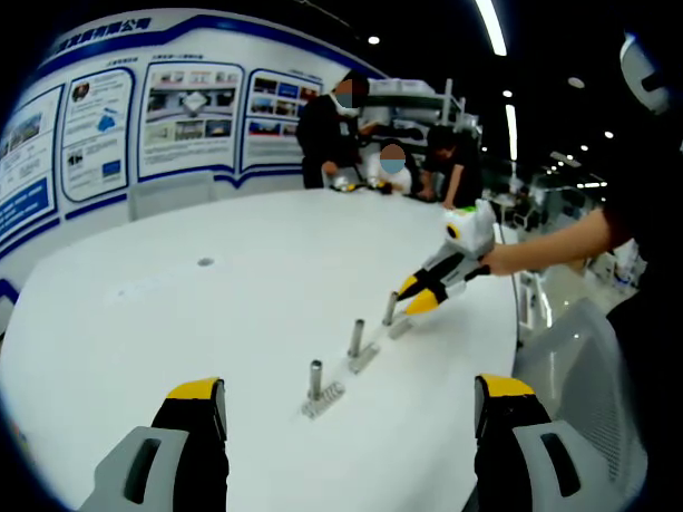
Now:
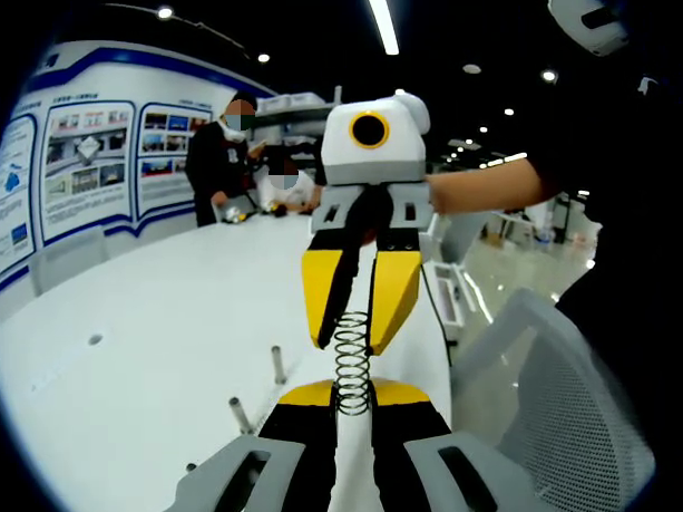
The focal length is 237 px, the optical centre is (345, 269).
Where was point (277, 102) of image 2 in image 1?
[388, 84]
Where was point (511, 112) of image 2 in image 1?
[611, 135]
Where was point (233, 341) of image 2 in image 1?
[348, 286]
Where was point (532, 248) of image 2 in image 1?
[610, 284]
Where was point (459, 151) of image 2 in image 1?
[559, 165]
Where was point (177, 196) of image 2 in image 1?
[283, 158]
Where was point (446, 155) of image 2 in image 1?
[546, 166]
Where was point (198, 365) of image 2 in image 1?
[315, 297]
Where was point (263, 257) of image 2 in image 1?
[372, 226]
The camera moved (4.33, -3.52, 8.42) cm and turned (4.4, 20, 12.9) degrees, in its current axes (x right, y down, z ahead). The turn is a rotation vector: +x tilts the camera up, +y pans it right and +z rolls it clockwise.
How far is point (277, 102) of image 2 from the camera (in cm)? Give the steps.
Same point in image 1: (388, 84)
Lens distortion: too large to triangulate
Estimated depth ≈ 208.7 cm
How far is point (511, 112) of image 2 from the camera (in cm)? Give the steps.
Same point in image 1: (611, 135)
Lens distortion: too large to triangulate
Estimated depth ≈ 264.4 cm
